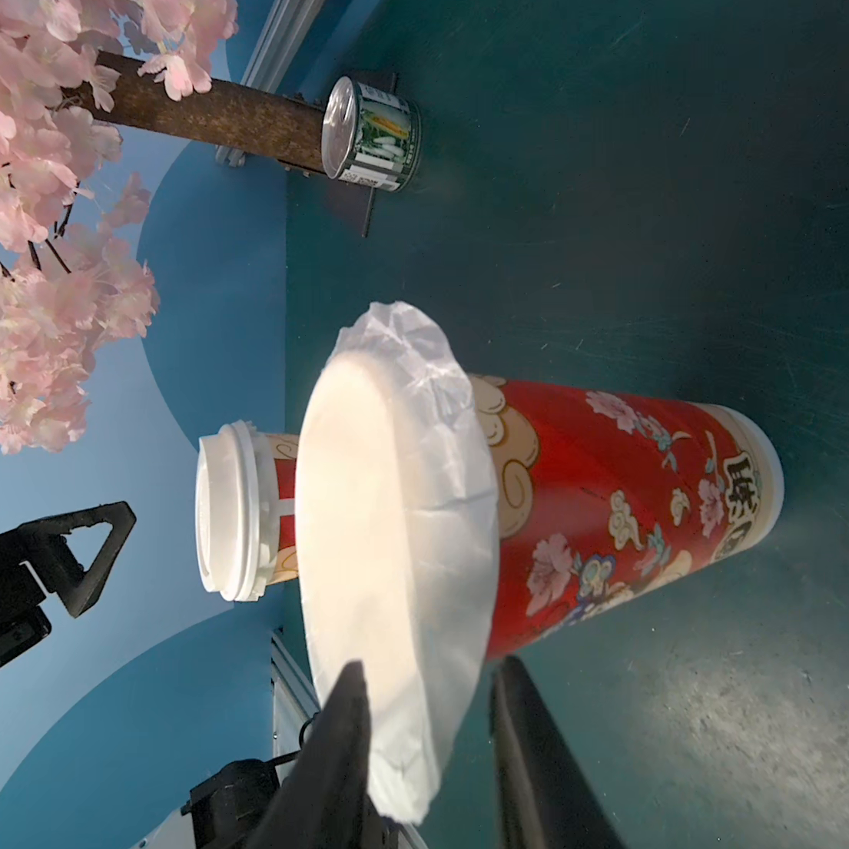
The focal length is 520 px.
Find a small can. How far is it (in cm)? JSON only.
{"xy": [370, 121], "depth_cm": 41.9}
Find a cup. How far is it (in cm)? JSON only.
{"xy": [247, 461], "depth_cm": 26.4}
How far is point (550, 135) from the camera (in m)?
0.312
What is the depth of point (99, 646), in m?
0.704
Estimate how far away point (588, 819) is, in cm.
6.2
